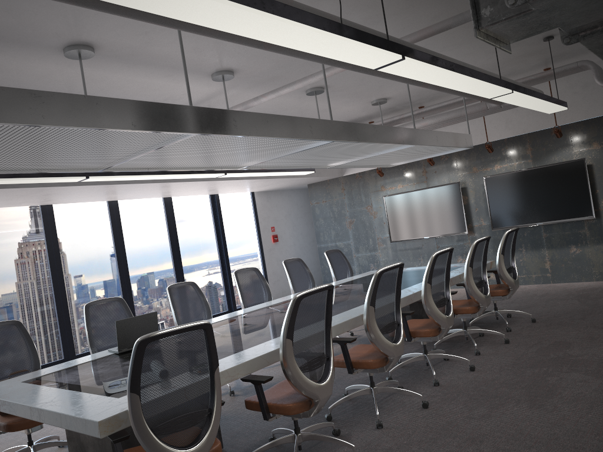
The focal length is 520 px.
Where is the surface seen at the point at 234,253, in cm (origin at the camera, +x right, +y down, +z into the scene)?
(-142, 58, 1108)

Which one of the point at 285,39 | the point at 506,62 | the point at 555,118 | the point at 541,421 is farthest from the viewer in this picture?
the point at 555,118

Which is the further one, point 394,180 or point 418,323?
point 394,180

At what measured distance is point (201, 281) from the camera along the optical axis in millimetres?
10400

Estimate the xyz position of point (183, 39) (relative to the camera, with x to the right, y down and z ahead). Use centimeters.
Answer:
(-104, -164, 460)

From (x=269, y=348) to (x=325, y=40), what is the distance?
6.83ft

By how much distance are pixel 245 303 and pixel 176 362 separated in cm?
382

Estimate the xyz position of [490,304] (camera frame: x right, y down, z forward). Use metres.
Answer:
(2.81, 1.17, 7.76)

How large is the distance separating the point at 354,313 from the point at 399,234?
19.8ft

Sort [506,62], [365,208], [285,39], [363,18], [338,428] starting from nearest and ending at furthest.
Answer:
[285,39]
[338,428]
[363,18]
[506,62]
[365,208]

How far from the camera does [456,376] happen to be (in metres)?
4.71

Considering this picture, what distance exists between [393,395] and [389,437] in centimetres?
87

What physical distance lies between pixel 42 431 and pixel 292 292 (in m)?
3.27

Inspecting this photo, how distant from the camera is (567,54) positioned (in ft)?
23.6

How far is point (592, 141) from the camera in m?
8.10

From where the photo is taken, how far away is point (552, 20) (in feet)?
11.7

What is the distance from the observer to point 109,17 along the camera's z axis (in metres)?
3.96

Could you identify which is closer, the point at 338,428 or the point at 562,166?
the point at 338,428

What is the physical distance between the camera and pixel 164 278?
9.76 m

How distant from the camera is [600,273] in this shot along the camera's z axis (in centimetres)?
820

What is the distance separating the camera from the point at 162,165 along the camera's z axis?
15.6ft

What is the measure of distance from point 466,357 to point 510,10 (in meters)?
3.32

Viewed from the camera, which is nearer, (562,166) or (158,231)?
(562,166)
